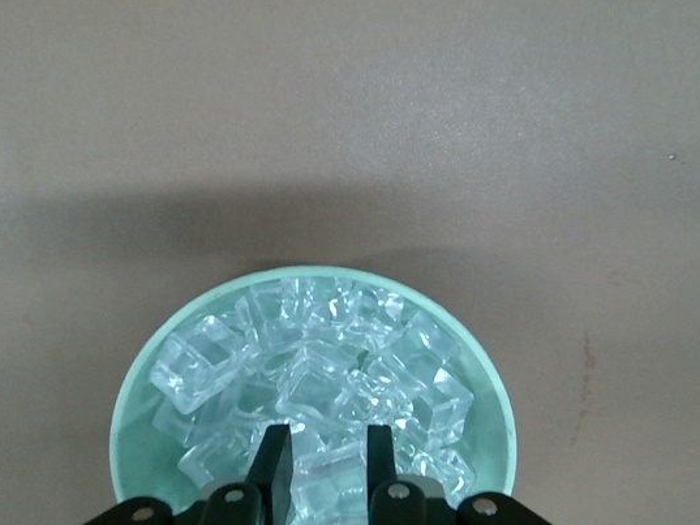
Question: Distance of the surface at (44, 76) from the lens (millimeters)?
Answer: That's 195 millimetres.

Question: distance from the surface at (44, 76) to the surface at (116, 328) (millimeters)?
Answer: Just about 103 millimetres.

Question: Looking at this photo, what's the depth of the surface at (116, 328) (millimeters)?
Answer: 212 millimetres from the camera.

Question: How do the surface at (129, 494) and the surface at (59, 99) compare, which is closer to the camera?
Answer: The surface at (129, 494) is closer.

